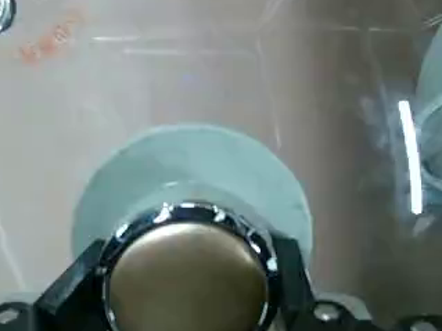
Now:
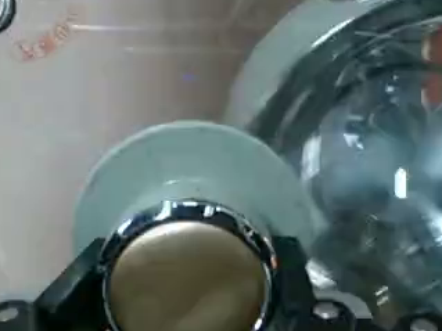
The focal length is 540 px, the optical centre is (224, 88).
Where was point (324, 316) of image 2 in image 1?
on the gripper
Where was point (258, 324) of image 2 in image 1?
moved
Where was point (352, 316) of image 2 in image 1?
on the gripper
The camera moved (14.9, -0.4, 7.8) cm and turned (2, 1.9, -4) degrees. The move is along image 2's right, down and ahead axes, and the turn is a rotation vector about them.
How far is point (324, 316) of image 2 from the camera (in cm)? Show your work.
Match in image 1: it moves with the camera, so can't triangulate
Depth by eye ≈ 10.4 cm
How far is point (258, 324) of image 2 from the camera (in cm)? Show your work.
Match in image 1: it moved, so can't triangulate
Depth by eye ≈ 12.5 cm
